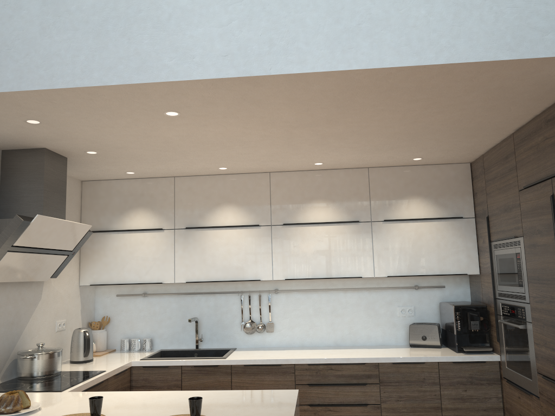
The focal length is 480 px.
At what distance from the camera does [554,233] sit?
2.67 m

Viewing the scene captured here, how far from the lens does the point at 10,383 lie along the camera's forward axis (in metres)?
3.12

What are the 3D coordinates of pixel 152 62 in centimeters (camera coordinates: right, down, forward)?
(-58, -68, 223)

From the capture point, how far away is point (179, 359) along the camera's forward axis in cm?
384

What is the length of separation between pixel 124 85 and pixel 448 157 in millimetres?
2669

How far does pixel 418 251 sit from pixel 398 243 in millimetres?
177

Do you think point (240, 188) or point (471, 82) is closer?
point (471, 82)

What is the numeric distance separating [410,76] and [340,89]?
33 cm

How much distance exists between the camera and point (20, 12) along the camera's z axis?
2321 mm

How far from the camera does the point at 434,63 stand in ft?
6.93

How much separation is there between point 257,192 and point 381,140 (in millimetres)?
1314

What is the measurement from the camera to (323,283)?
14.4 feet

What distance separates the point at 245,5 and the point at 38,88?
3.43 feet

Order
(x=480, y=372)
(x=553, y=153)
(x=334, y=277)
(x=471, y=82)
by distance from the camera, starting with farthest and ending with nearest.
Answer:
(x=334, y=277) > (x=480, y=372) > (x=553, y=153) > (x=471, y=82)

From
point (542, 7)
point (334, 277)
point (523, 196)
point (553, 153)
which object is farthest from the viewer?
point (334, 277)

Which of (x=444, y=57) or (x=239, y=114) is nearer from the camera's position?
(x=444, y=57)

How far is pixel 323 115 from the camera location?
2748 mm

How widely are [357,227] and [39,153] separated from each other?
2.51 m

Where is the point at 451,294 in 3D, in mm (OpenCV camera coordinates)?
(1546, 769, 4278)

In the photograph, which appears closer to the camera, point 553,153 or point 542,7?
point 542,7

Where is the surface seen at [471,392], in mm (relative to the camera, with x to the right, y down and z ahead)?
(1459, 1386, 3610)

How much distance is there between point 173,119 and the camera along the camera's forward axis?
2745mm

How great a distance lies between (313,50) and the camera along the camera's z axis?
2168mm
